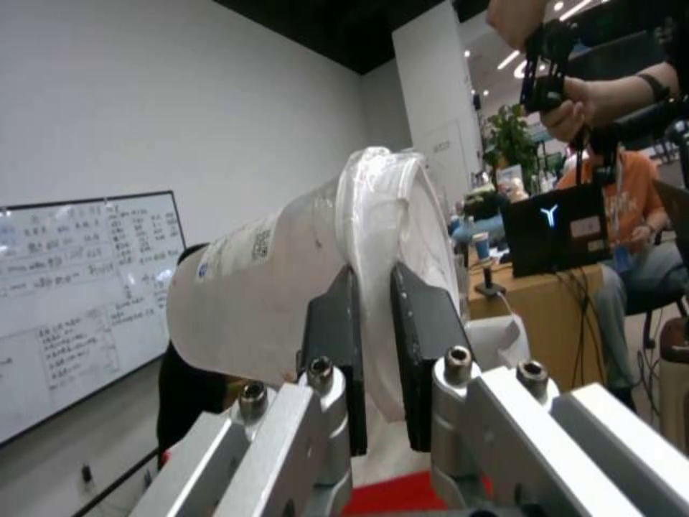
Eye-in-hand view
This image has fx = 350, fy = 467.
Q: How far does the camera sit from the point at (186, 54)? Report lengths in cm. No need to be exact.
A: 308 cm.
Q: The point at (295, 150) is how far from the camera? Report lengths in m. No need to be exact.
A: 4.30 m.
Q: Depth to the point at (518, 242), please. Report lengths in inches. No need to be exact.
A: 58 in.
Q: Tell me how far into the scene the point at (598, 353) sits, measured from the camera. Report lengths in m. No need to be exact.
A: 1.36 m.
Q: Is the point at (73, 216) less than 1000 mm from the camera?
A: No.
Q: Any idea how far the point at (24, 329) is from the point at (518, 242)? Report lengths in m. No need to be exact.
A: 2.44 m.
